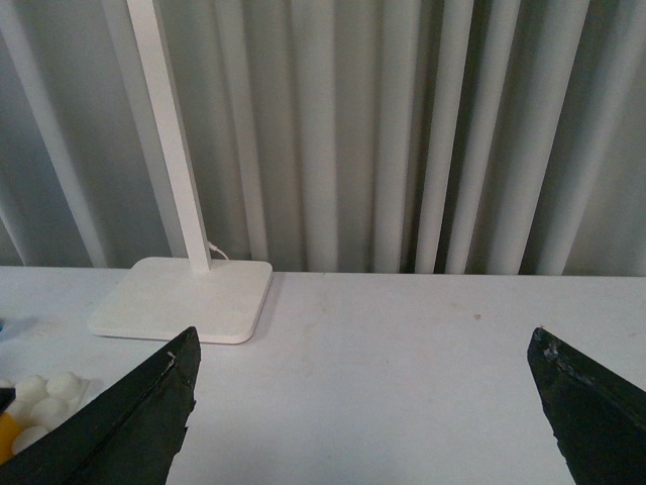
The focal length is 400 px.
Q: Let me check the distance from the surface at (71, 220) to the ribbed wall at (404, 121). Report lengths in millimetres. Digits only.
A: 531
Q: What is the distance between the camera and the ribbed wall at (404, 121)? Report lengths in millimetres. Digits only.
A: 503
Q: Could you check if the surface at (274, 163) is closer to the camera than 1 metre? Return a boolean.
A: true
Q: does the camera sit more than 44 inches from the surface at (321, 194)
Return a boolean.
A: false
